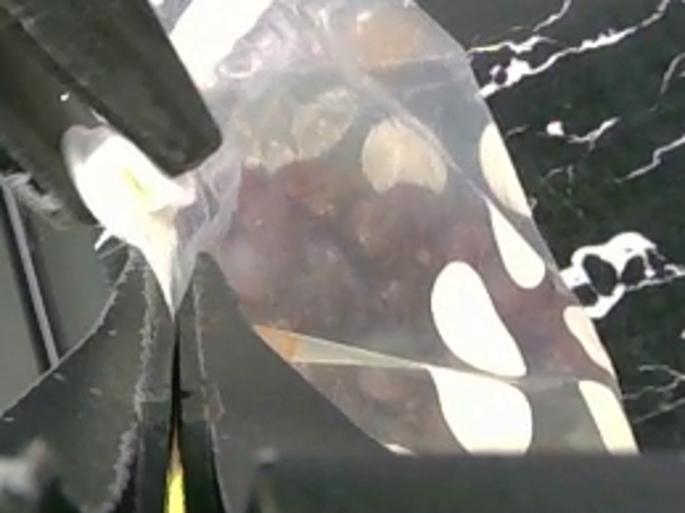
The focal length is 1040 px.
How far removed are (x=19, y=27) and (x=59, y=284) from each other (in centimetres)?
36.4

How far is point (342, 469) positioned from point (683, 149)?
0.400 m

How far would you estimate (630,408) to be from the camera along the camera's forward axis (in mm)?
384

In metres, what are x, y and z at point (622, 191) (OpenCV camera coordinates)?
(0.104, -0.026, 0.411)

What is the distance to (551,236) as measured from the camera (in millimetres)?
411

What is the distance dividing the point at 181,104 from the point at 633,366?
305mm

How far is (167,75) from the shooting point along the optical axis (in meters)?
0.111

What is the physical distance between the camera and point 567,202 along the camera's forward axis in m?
0.415

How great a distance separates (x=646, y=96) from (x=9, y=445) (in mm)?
380

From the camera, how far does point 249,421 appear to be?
0.086 m

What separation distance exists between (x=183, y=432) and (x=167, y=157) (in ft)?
0.137

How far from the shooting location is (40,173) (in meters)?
0.115

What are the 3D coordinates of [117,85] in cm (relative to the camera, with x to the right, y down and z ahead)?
(-2.4, -1.8, 10.7)

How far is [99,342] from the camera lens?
0.104 metres

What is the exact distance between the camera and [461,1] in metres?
0.454

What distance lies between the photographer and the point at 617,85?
0.425 meters

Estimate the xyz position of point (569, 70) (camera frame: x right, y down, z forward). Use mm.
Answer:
(91, -76, 432)
